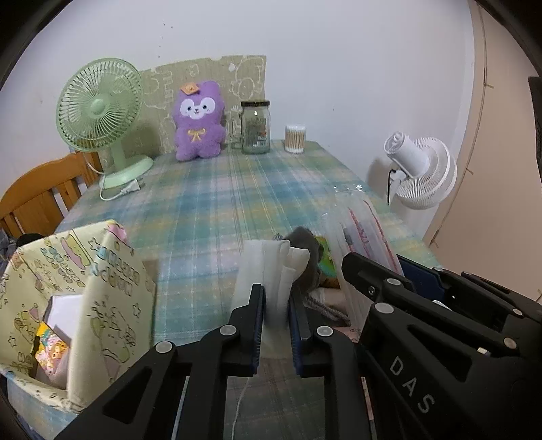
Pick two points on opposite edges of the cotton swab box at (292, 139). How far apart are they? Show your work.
Real size: about 5.4 cm
Edges: (284, 139), (305, 140)
Size in pixels = sqrt((305 - 284)^2 + (140 - 139)^2) = 21 px
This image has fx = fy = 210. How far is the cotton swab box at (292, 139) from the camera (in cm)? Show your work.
Distance from the camera = focal length * real size / size in pixels = 210 * 5.4 / 21 = 54.0 cm
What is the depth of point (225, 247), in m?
0.257
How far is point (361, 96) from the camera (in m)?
0.544
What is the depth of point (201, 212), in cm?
31.2
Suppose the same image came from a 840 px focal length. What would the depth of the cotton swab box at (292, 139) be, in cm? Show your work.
Distance from the camera = focal length * real size / size in pixels = 840 * 5.4 / 21 = 216.0 cm
